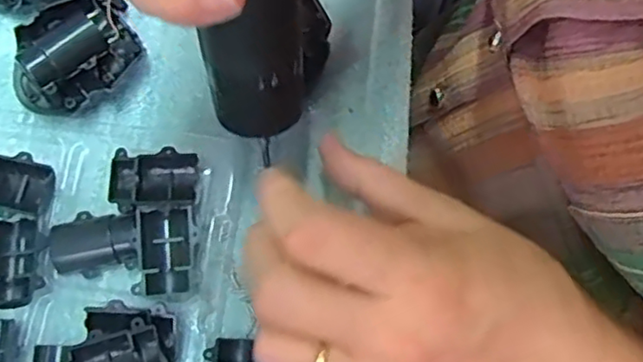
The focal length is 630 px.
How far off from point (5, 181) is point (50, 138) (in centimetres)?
2.8

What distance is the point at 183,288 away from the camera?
0.27 metres

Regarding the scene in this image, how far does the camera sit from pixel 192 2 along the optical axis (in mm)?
176

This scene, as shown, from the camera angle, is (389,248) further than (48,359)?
No

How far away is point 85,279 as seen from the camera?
10.86 inches

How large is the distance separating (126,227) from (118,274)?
2.1 cm

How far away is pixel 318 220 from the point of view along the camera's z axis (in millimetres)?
201

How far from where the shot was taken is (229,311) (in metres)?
0.28

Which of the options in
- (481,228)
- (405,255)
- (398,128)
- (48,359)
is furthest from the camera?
(398,128)

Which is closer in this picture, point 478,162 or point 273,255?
point 273,255

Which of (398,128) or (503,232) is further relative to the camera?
(398,128)

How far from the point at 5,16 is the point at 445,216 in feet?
0.79

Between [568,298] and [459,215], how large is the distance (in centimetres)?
4.9

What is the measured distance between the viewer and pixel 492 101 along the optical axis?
311 millimetres

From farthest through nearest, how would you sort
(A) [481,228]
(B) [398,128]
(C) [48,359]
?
(B) [398,128] → (C) [48,359] → (A) [481,228]

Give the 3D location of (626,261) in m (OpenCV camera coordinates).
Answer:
(0.100, 0.026, 0.206)

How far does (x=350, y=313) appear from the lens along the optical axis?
0.20 meters

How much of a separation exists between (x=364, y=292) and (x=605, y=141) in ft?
0.30

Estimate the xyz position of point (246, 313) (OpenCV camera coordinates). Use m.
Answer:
(-0.034, 0.059, 0.280)

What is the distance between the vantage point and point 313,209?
0.20 m

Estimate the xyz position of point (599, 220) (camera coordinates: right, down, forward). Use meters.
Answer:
(0.093, 0.013, 0.210)

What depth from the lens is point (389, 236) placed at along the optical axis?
0.20 meters

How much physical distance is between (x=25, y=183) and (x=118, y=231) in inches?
1.92
